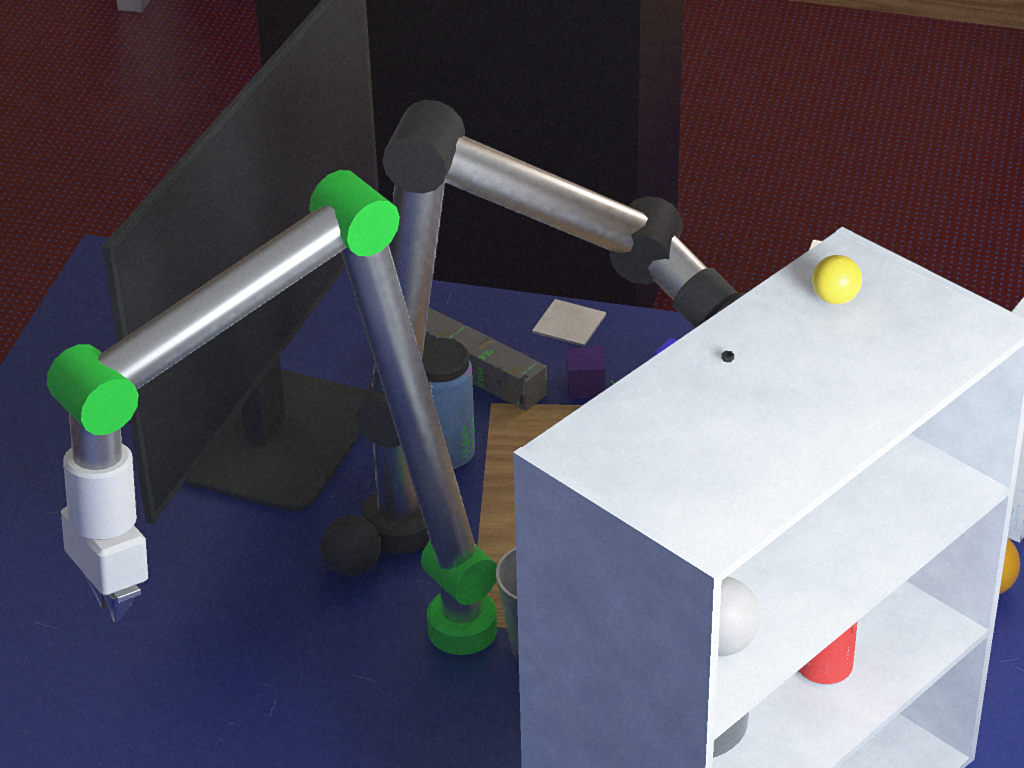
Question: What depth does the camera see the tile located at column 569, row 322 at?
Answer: 2.97 m

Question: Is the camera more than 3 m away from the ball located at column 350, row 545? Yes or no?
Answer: no

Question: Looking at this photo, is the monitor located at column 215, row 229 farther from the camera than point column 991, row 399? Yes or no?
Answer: yes

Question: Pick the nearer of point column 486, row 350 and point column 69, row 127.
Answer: point column 486, row 350

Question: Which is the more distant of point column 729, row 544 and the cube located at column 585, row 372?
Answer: the cube located at column 585, row 372

